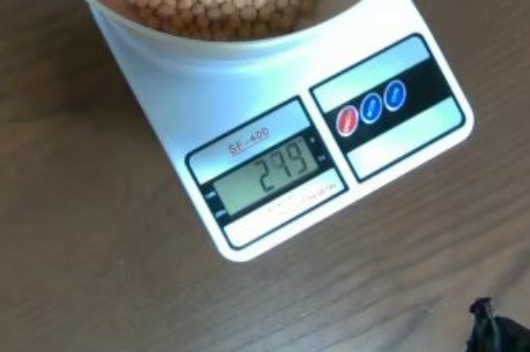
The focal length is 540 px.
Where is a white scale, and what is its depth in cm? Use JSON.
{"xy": [293, 130], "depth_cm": 27.3}
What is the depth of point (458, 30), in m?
0.301
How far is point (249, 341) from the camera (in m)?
0.275
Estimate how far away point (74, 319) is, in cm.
27.7
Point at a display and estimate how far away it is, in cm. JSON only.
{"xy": [287, 165], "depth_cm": 27.2}
